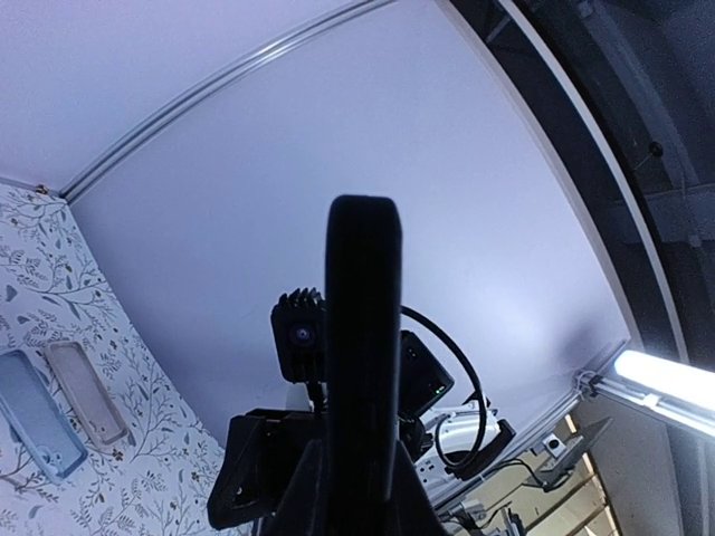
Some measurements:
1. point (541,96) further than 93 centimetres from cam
Yes
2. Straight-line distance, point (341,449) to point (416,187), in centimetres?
Looks like 72.2 centimetres.
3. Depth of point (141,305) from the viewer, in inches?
Around 26.4 inches.
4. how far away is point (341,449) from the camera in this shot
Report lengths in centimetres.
I'd say 5.9 centimetres.
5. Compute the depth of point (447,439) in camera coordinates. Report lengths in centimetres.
38.8 centimetres or so.
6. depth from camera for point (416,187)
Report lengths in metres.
Point (416,187) sits about 0.746 metres away.
